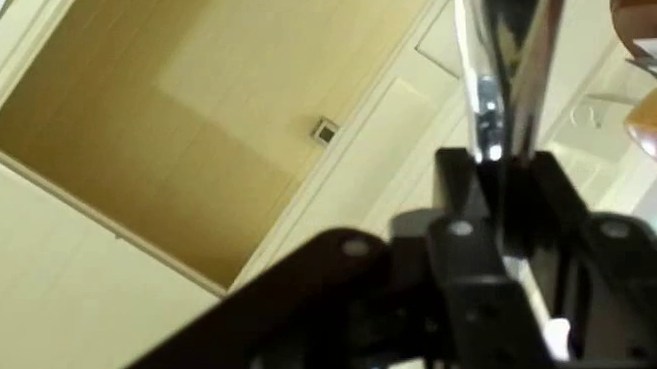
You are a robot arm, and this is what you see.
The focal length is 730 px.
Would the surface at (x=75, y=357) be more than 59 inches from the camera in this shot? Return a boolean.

true

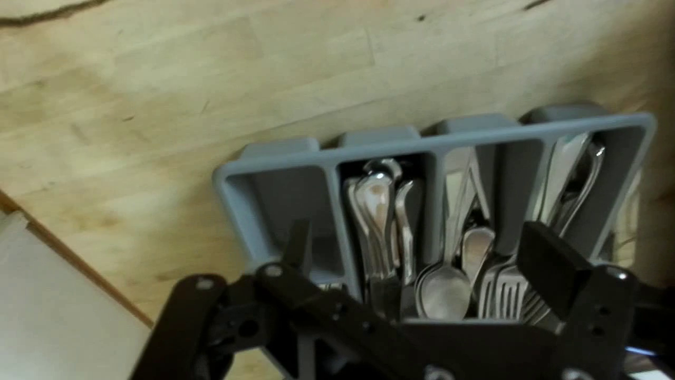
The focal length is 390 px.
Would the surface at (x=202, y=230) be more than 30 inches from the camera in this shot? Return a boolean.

false

